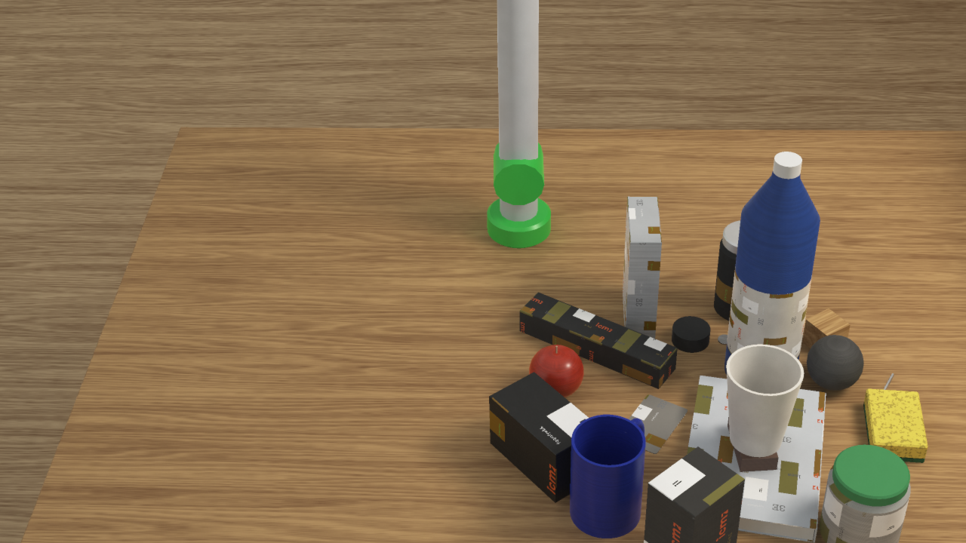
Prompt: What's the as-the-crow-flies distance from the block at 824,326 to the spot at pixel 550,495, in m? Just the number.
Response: 0.42

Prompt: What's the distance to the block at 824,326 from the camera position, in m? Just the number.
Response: 1.76

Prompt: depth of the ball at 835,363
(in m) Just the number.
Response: 1.69

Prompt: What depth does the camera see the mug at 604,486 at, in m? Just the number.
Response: 1.51

